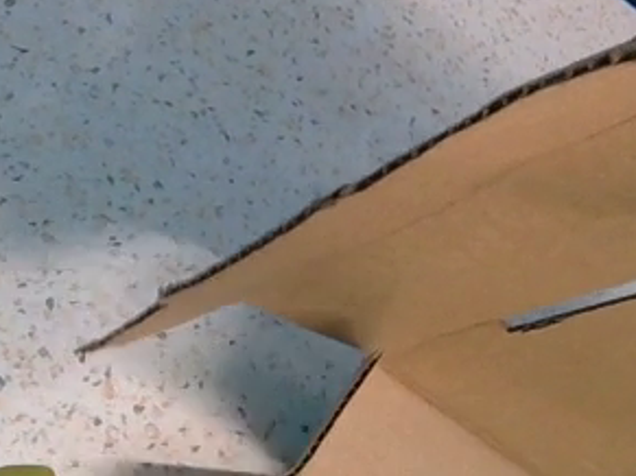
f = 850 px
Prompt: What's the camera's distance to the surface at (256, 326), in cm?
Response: Roughly 28.8 cm

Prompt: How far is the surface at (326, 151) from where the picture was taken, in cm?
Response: Roughly 33.4 cm

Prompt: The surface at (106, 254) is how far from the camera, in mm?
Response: Roughly 261 mm

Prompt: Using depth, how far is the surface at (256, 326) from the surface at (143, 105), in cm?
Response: Roughly 8.3 cm

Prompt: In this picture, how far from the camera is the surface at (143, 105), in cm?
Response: Roughly 28.5 cm

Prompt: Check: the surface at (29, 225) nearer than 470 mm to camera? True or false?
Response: True

